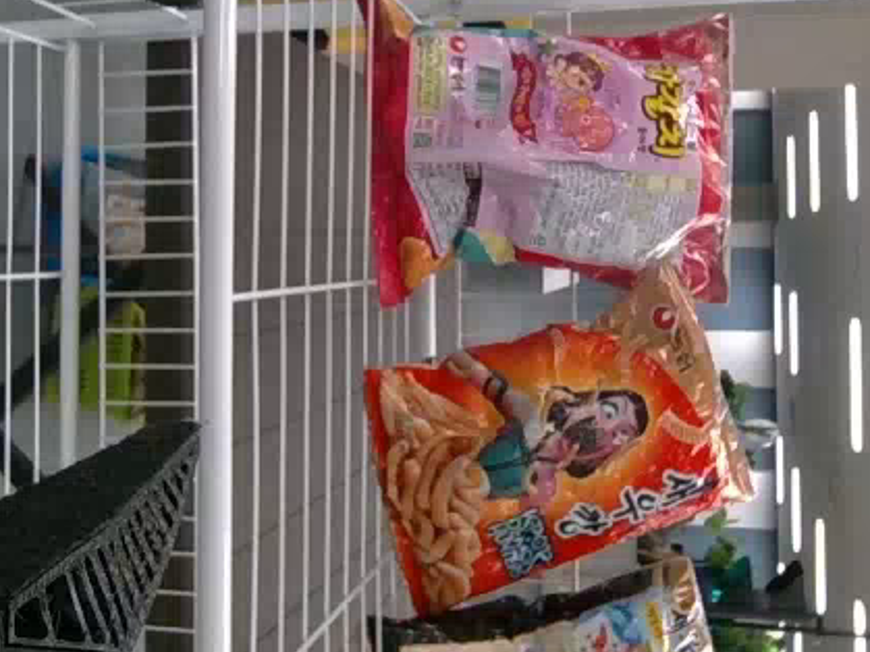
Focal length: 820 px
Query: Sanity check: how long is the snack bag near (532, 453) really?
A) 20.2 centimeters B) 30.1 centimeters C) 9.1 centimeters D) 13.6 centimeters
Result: A
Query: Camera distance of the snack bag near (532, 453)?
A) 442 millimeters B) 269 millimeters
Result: A
